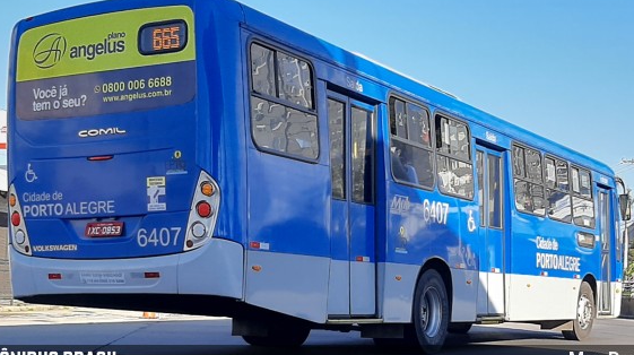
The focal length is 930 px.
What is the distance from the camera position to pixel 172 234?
8.65 m

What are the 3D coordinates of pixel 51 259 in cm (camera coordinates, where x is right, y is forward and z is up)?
(-264, 926, -81)

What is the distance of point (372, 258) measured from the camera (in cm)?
1091

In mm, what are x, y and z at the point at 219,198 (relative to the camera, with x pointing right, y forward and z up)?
(-892, 8557, -192)

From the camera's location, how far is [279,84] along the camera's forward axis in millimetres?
9483

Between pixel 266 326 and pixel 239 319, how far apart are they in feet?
1.09

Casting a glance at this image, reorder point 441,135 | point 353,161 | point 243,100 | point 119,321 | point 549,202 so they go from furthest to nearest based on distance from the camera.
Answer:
point 119,321
point 549,202
point 441,135
point 353,161
point 243,100

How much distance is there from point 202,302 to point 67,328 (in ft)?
30.5

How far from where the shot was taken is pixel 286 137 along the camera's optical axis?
9522 mm

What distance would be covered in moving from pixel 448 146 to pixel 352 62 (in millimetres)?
2535

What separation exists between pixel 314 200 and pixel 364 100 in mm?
1844

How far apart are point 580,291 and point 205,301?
10480 mm

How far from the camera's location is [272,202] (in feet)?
30.1

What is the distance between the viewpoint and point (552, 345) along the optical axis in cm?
1570

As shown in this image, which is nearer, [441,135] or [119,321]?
[441,135]

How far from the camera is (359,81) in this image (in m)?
11.0

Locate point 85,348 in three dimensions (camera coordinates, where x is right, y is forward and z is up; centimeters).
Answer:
(-313, 1259, -231)

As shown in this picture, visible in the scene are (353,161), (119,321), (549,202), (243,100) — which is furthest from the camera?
(119,321)

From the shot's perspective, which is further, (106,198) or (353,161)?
(353,161)

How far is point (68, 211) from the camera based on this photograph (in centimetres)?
922

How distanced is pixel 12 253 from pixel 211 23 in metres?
3.22

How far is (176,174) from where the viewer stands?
28.6 ft
